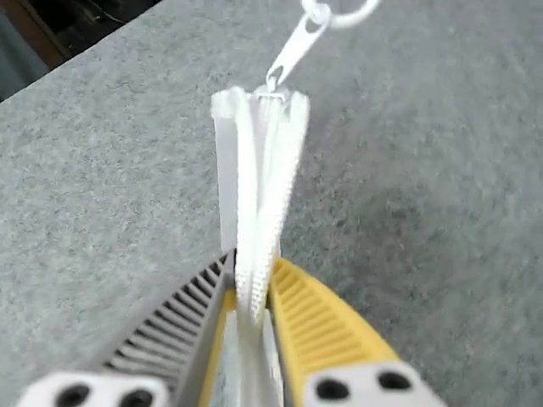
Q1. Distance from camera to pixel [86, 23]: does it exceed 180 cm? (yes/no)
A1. no

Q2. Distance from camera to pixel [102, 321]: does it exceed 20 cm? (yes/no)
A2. yes

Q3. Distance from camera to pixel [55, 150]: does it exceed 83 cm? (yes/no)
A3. no

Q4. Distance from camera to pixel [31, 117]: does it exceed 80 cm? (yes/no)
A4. no

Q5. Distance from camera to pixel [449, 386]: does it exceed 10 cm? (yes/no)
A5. yes

